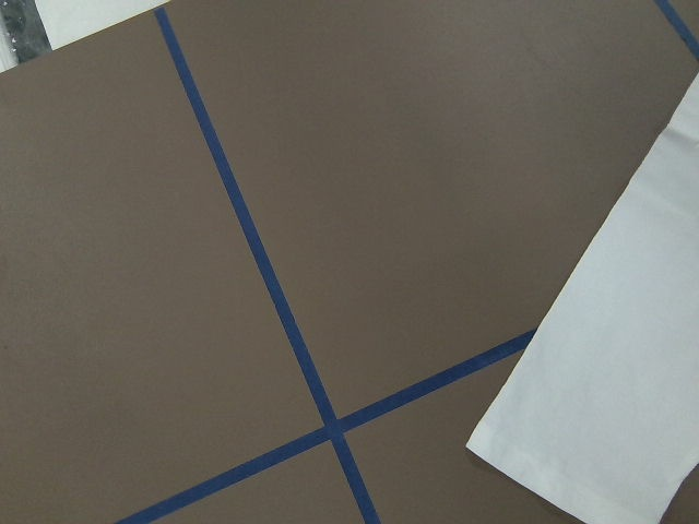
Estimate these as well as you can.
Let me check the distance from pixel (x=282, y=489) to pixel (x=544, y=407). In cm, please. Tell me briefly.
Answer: Just about 19.4 centimeters.
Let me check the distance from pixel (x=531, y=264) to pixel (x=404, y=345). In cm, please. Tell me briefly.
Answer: Just about 11.4 centimeters.
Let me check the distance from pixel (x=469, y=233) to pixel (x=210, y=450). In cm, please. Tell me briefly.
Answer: Just about 25.1 centimeters.
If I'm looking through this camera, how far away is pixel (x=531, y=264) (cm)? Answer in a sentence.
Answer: It's about 38.6 centimeters away.
